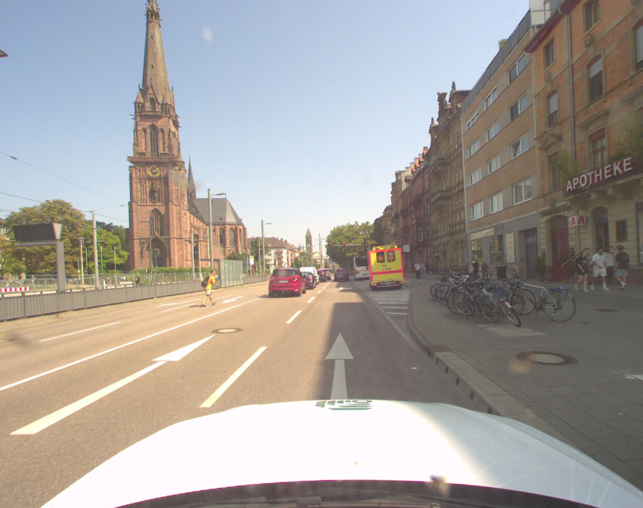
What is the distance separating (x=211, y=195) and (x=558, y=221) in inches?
1045

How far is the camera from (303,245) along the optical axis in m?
61.0

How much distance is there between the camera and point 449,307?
9.73 meters

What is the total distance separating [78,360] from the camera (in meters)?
6.39

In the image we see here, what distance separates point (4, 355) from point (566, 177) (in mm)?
22783

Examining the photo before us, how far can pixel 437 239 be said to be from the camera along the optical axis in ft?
153

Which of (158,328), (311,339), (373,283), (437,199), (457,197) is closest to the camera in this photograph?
(311,339)

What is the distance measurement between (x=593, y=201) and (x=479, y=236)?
15094mm

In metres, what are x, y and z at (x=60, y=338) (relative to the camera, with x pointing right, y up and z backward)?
(-6.69, -2.18, -9.27)

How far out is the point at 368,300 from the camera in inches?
643

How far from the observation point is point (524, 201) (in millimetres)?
24576

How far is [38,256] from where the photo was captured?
73.1 meters

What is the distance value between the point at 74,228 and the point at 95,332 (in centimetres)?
8580

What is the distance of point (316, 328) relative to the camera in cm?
905

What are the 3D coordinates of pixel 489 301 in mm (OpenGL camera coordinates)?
(3878, -1075, -7779)

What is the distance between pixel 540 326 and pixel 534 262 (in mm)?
19563

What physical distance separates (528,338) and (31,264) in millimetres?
92047

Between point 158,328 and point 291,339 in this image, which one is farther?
point 158,328

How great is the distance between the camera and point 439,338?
662 centimetres

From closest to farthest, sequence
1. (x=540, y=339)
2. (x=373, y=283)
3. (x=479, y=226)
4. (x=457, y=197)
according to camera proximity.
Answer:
(x=540, y=339) < (x=373, y=283) < (x=479, y=226) < (x=457, y=197)

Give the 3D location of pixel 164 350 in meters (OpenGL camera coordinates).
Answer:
(-2.96, -1.83, -6.73)

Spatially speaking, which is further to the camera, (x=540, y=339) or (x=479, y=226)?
(x=479, y=226)
